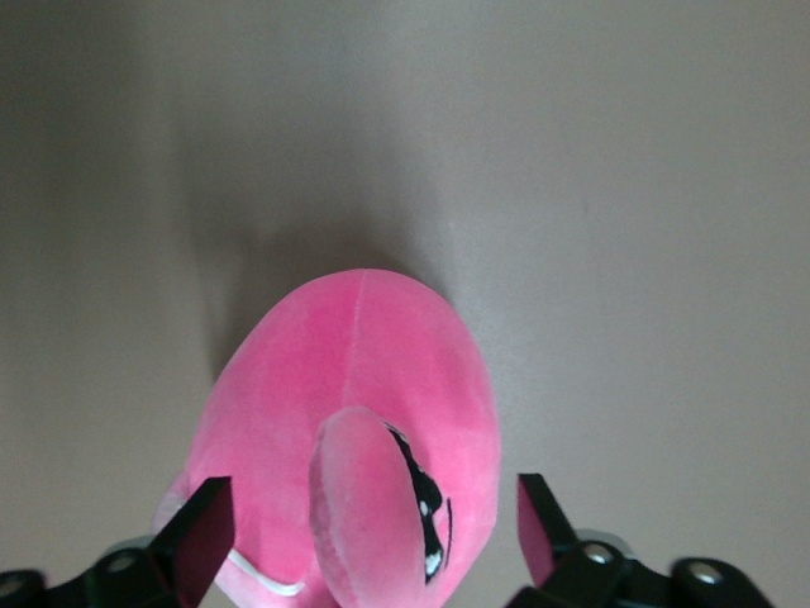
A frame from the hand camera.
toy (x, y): <342, 394>
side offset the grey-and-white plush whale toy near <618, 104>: not in view
